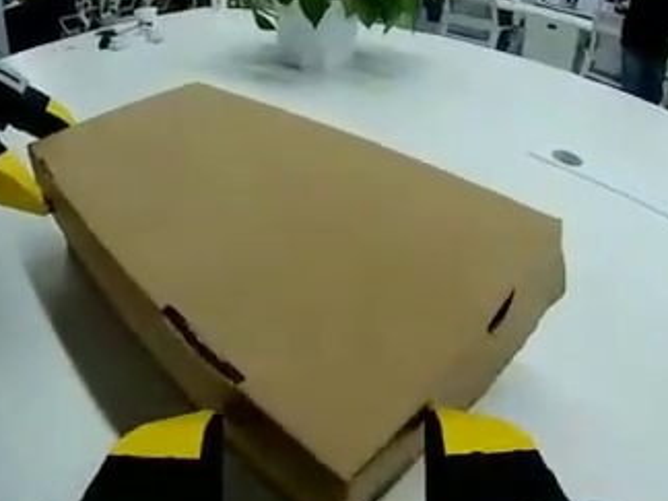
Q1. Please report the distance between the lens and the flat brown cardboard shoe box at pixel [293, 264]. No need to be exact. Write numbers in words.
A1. Fifteen centimetres.

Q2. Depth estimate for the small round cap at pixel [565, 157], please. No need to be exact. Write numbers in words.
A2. Forty-six centimetres.

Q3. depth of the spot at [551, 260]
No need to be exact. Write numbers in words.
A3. Sixteen centimetres.

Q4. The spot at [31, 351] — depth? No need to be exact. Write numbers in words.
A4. Twenty-two centimetres.

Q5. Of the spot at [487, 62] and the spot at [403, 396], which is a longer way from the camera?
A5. The spot at [487, 62].

